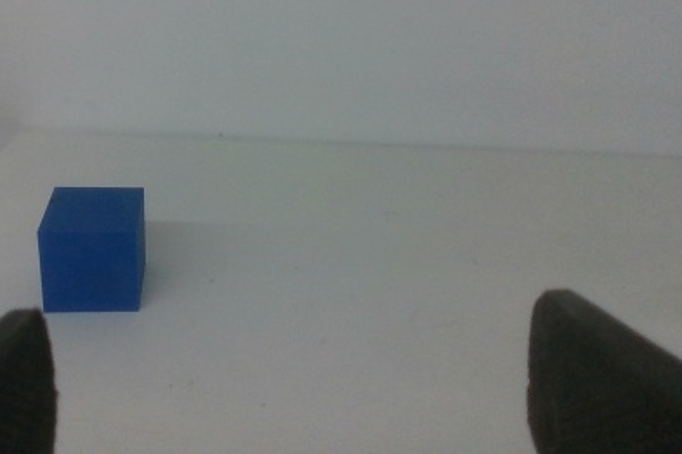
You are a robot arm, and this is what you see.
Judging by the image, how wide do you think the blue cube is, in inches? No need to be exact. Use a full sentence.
The width across the blue cube works out to 2 in.
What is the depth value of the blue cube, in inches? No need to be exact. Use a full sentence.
The camera sees the blue cube at a depth of 16 in.
